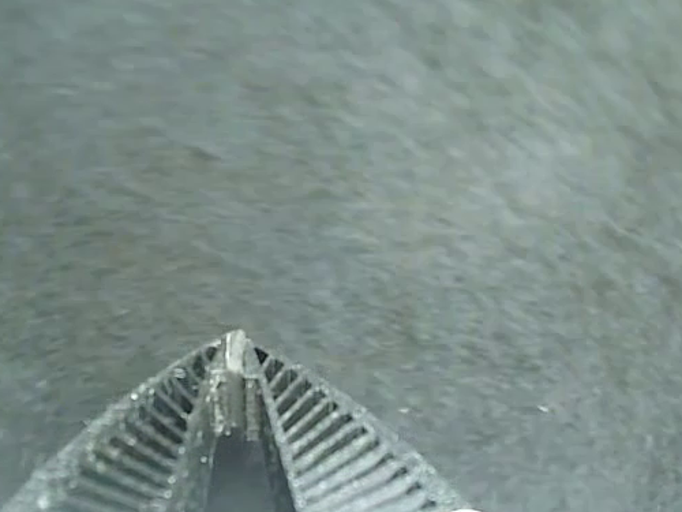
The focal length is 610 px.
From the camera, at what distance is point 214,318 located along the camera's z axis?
0.128m

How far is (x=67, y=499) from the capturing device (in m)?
0.080

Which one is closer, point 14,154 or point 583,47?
point 14,154

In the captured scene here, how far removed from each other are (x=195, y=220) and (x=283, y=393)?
0.140 feet

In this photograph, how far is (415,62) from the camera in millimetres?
137

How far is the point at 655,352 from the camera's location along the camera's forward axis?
14.5 centimetres

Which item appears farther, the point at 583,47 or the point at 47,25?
the point at 583,47

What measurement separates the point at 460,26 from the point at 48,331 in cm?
10.8

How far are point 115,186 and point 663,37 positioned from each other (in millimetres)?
127

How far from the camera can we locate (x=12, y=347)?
120 mm

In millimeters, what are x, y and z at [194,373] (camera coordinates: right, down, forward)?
(-27, 22, 112)

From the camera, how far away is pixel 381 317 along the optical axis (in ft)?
0.440

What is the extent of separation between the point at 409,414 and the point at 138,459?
0.064 metres

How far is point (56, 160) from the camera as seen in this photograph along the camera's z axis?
0.123 m

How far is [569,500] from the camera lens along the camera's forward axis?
5.54 inches

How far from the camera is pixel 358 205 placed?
0.134 m

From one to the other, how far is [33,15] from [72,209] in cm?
3.9

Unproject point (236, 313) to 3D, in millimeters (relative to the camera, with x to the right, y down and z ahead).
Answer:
(-22, 12, 128)

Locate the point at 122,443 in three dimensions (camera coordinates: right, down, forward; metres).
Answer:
(-0.033, 0.028, 0.091)
